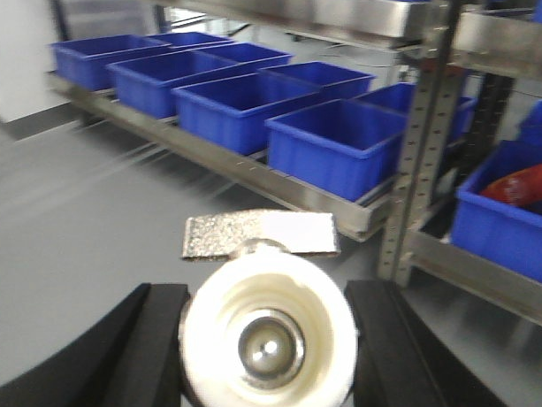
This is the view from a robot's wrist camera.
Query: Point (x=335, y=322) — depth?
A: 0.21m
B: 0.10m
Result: B: 0.10m
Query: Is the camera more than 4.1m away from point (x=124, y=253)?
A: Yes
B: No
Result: B: No
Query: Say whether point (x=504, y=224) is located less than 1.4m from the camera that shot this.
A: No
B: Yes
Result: B: Yes
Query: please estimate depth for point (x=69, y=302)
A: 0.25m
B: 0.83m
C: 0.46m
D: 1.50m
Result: D: 1.50m
